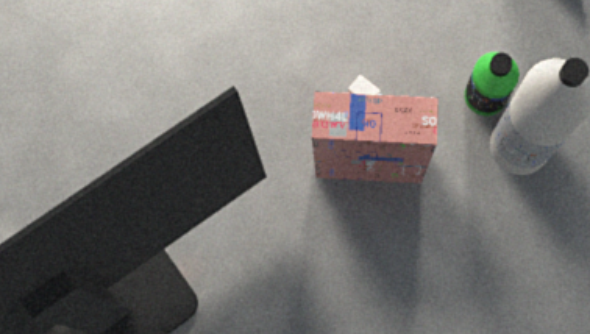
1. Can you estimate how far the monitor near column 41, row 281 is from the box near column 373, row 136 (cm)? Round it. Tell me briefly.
42cm
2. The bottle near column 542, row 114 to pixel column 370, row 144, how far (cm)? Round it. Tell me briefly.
About 21cm, straight-line.
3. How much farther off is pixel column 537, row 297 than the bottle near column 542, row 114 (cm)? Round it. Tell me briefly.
My estimate is 19cm.
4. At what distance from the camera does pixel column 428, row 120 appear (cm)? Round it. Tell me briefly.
It's about 108cm away.
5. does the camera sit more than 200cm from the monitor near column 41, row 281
No
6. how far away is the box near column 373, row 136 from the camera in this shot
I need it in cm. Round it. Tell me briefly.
107cm or so.
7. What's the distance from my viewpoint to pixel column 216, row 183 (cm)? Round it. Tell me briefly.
It's roughly 107cm from the lens.
